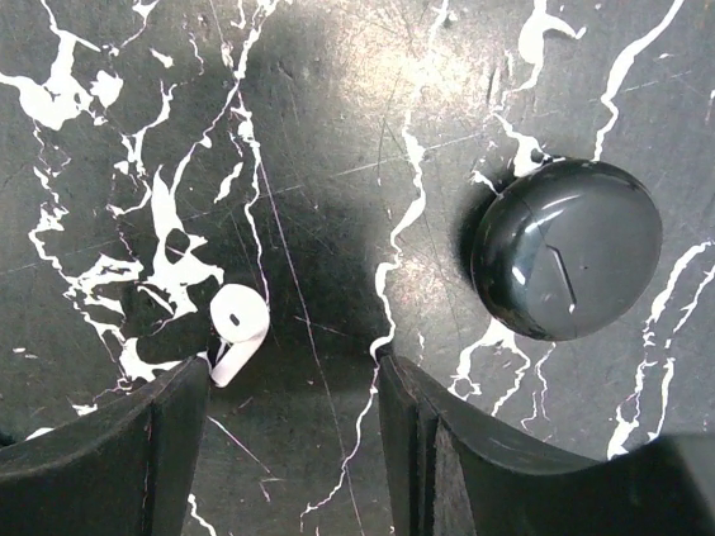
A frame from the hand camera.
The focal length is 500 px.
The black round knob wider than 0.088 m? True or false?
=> false
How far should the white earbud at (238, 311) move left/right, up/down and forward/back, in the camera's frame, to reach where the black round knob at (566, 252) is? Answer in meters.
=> right 0.085 m; up 0.015 m; back 0.020 m
